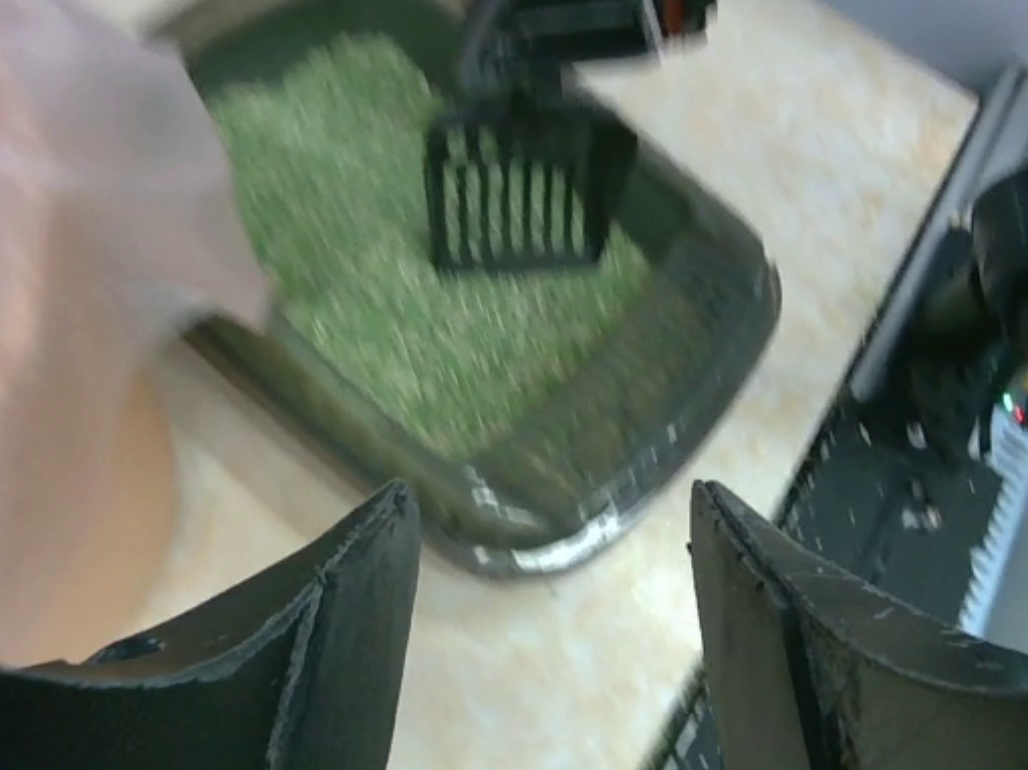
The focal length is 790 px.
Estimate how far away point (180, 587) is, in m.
0.386
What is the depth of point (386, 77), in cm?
51.4
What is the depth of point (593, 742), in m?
0.396
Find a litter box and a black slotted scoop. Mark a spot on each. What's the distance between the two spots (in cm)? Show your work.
Litter box: at (555, 488), depth ≈ 36.5 cm
Black slotted scoop: at (525, 172), depth ≈ 38.3 cm
Difference across the image ≈ 15.2 cm
Depth difference = 38.3 - 36.5 = 1.8 cm
Total distance = sqrt(difference across the image^2 + depth difference^2) = sqrt(15.2^2 + 1.8^2) = 15.3 cm
